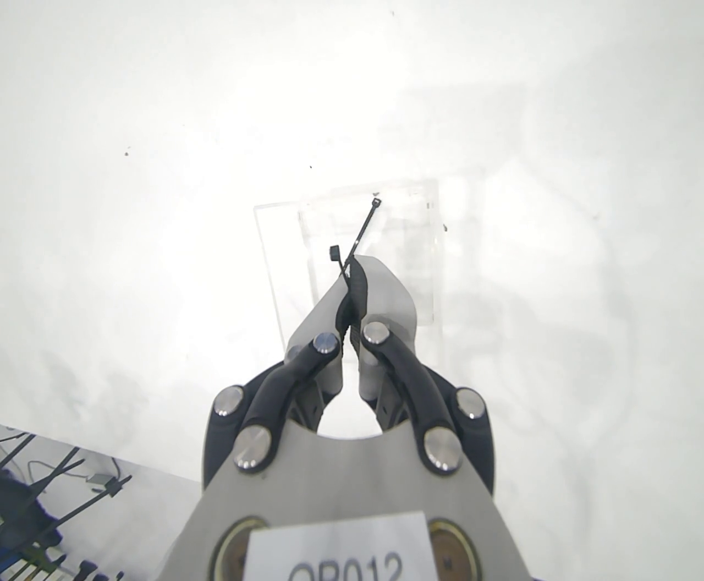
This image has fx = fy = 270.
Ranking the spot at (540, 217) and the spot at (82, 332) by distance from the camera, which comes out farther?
the spot at (82, 332)
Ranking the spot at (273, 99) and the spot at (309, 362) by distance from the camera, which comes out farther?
the spot at (273, 99)
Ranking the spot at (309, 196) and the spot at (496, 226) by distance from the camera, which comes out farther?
the spot at (309, 196)
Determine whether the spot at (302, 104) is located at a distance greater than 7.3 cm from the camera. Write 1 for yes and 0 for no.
1
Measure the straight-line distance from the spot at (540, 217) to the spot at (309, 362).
about 13.6 cm
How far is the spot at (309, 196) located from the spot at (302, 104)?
about 5.2 cm
